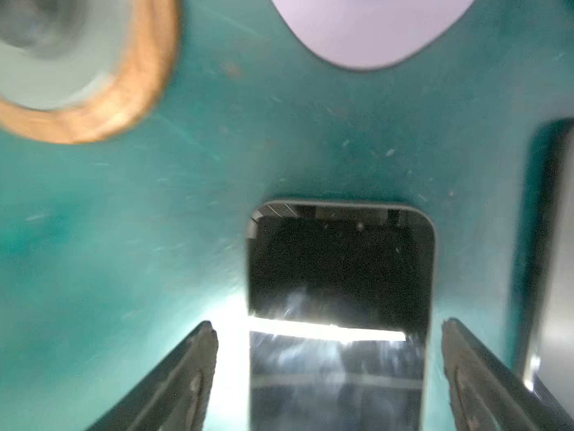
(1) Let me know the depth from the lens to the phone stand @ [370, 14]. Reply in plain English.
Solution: The phone stand @ [370, 14] is at a depth of 103 millimeters.
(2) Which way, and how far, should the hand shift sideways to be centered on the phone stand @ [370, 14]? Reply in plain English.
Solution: I need to move sideways to line up with the phone stand @ [370, 14], and the move is 19 millimeters right.
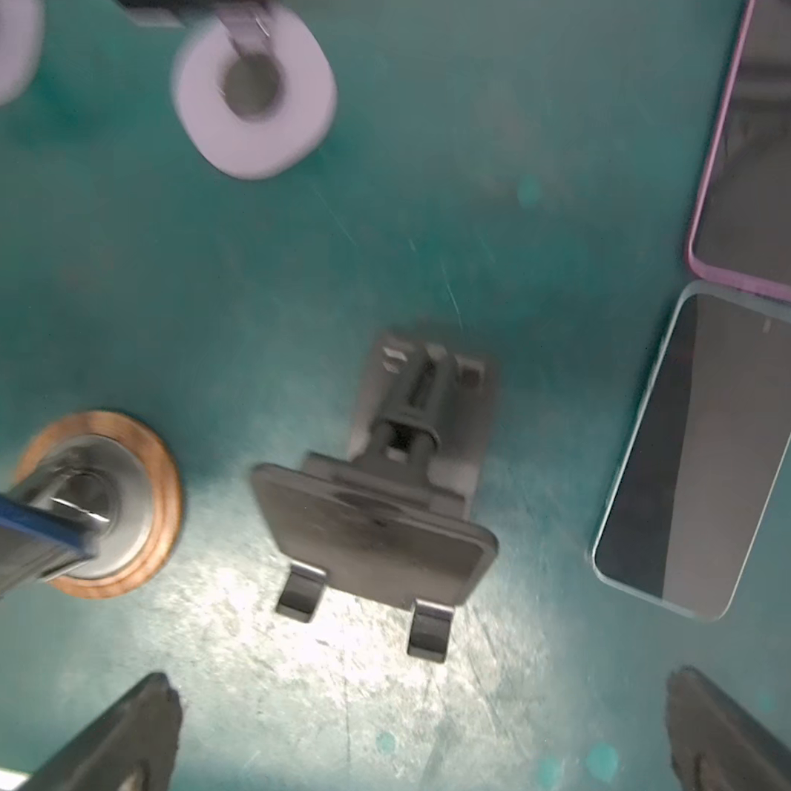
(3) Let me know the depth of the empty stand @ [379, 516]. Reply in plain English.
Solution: The empty stand @ [379, 516] is at a depth of 137 millimeters.
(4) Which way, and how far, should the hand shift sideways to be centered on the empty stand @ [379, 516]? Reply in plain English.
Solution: I need to move sideways to line up with the empty stand @ [379, 516], and the move is 7 millimeters left.
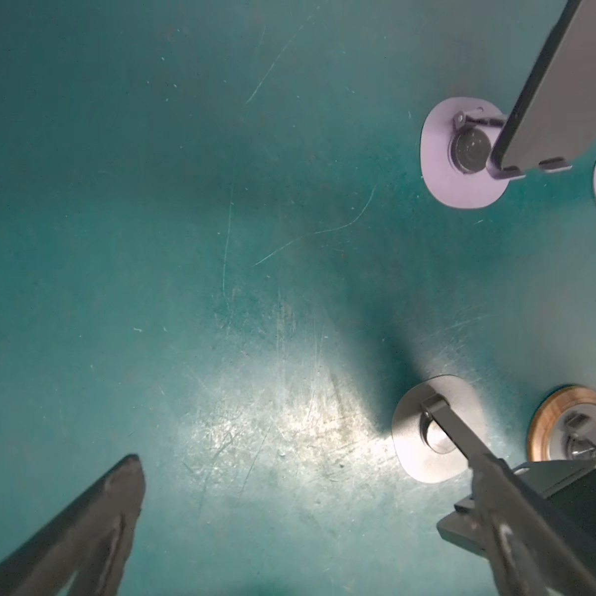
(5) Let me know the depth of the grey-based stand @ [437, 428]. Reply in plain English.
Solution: The grey-based stand @ [437, 428] is at a depth of 268 millimeters.
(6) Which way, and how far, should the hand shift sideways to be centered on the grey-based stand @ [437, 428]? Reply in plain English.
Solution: I need to move sideways to line up with the grey-based stand @ [437, 428], and the move is 104 millimeters right.
